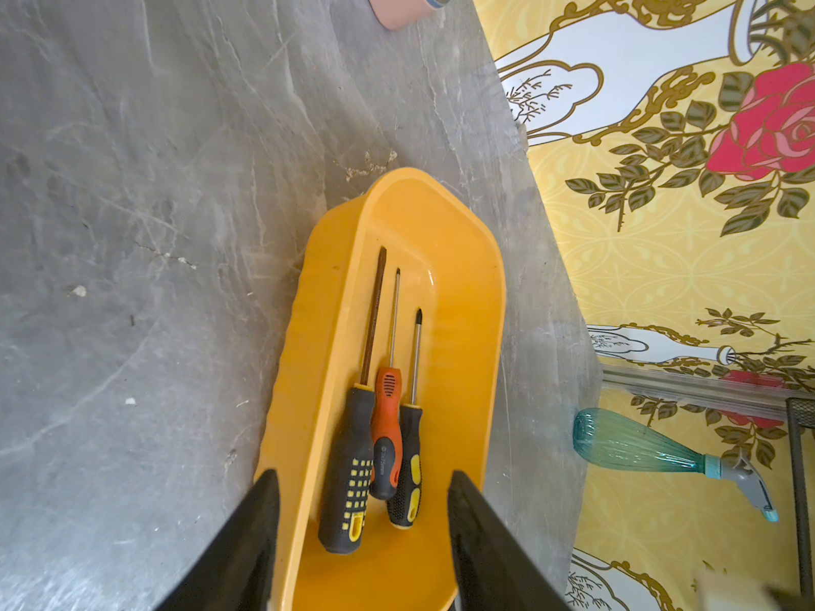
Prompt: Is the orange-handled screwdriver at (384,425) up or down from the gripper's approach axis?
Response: Down.

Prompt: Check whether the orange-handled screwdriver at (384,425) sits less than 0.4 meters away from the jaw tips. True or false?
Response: True.

